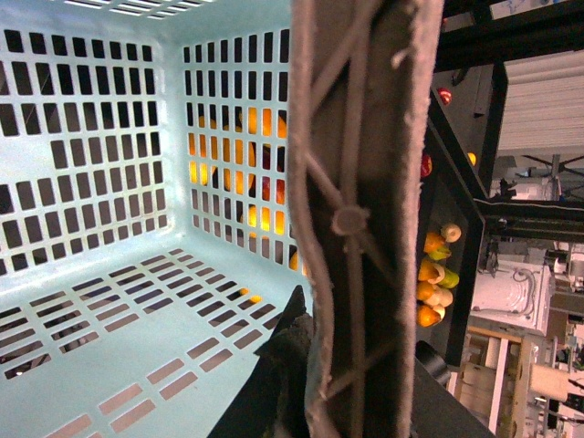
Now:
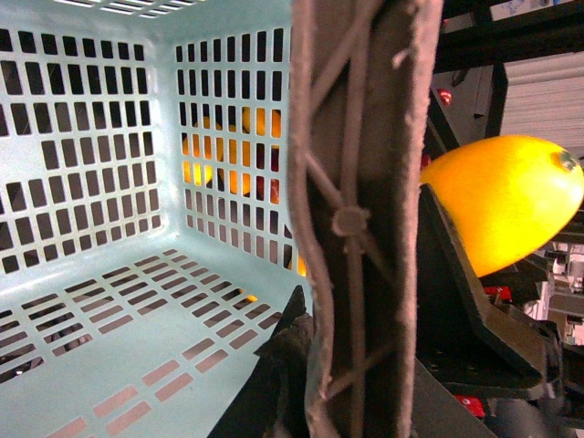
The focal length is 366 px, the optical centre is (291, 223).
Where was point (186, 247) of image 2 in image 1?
[192, 247]
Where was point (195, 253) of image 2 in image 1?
[201, 252]
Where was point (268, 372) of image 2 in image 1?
on the gripper
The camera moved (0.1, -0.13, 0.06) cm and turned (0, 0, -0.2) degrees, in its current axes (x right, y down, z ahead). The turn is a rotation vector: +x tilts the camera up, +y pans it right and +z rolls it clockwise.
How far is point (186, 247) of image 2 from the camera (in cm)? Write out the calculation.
Match in image 1: (192, 247)
Lens distortion: small
Corrected for the turn = (192, 247) rotated by (0, 0, 0.2) degrees = (192, 247)
Shift in x = 192 − 186 = 6 px, too small to triangulate
Depth by eye ≈ 36.5 cm
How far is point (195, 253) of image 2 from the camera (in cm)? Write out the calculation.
Match in image 1: (201, 252)
Lens distortion: small
Corrected for the turn = (201, 252) rotated by (0, 0, 0.2) degrees = (201, 252)
Shift in x = 201 − 195 = 6 px, too small to triangulate
Depth by eye ≈ 35.8 cm
